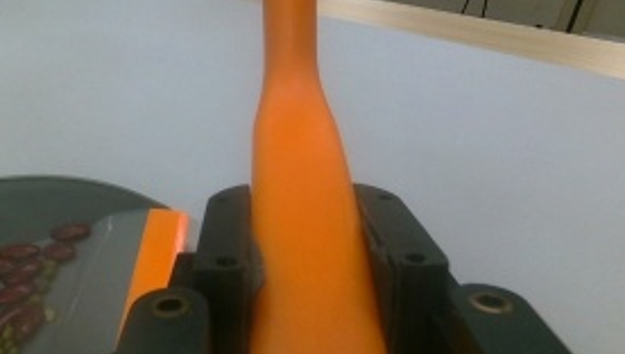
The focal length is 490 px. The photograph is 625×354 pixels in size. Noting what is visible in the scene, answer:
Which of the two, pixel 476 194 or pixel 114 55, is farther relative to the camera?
pixel 114 55

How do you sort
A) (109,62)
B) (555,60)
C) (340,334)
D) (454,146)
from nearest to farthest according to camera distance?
(340,334) → (454,146) → (109,62) → (555,60)

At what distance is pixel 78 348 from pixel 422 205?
161mm

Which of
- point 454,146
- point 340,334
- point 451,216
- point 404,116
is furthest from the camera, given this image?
point 404,116

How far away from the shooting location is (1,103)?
0.308m

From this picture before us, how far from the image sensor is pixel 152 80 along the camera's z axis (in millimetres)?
331

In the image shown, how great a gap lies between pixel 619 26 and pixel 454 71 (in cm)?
119.7

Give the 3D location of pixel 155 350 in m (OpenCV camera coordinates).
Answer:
(-0.020, 0.022, 0.060)

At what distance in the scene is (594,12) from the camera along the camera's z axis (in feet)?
4.283

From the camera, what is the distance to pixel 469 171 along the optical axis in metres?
0.259

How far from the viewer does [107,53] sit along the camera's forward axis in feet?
1.184

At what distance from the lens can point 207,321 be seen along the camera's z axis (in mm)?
67

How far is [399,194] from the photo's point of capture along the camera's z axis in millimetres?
245

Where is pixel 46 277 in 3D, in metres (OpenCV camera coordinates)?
(-0.112, 0.043, 0.195)

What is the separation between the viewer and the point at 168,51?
0.364 m

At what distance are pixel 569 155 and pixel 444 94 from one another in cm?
7.9

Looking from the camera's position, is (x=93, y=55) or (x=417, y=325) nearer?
(x=417, y=325)

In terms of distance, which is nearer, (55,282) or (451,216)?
(55,282)

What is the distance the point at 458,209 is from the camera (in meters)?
0.237

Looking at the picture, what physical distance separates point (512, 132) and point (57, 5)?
0.398 m

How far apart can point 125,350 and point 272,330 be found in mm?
26

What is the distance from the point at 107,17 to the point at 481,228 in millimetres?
353

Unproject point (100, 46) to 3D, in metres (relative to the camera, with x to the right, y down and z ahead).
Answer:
(-0.165, -0.101, 0.370)
